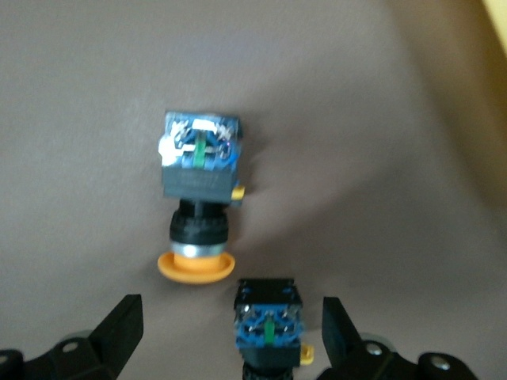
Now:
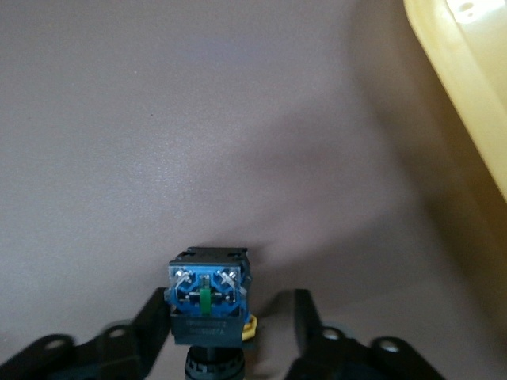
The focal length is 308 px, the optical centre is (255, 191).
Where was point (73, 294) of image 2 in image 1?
[48, 156]
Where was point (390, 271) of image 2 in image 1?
[371, 106]
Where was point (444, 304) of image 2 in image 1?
[421, 136]
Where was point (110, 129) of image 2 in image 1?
out of view
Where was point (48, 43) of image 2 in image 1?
out of view
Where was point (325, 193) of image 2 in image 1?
[306, 27]
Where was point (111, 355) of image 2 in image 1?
on the gripper
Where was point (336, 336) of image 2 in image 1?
on the gripper
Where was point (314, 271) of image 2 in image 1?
[297, 111]
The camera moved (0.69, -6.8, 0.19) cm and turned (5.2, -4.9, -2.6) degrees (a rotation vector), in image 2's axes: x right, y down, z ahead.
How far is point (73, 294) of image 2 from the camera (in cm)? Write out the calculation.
Same point in image 1: (48, 156)
Lens distortion: small
Without the rotation = (48, 156) rotated by (-5.2, 4.9, 2.6) degrees = (87, 177)
Disparity in y = 177 - 294 = -117 px
Pixels from centre = 177 - 191 = -14 px
Depth = (focal length × move down - pixels from centre × move ahead) / disparity = (308 × (-6.8) - (-14) × 0.19) / (-117) = (-2094.4 - (-2.66)) / (-117) = -2091.74 / (-117) = 17.9 cm
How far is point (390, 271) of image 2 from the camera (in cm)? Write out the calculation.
Same point in image 1: (371, 106)
Lens distortion: small
Without the rotation = (371, 106) rotated by (-5.2, 4.9, 2.6) degrees = (403, 139)
Disparity in y = 139 - 271 = -132 px
Pixels from centre = 139 - 191 = -52 px
Depth = (focal length × move down - pixels from centre × move ahead) / disparity = (308 × (-6.8) - (-52) × 0.19) / (-132) = (-2094.4 - (-9.88)) / (-132) = -2084.52 / (-132) = 15.8 cm
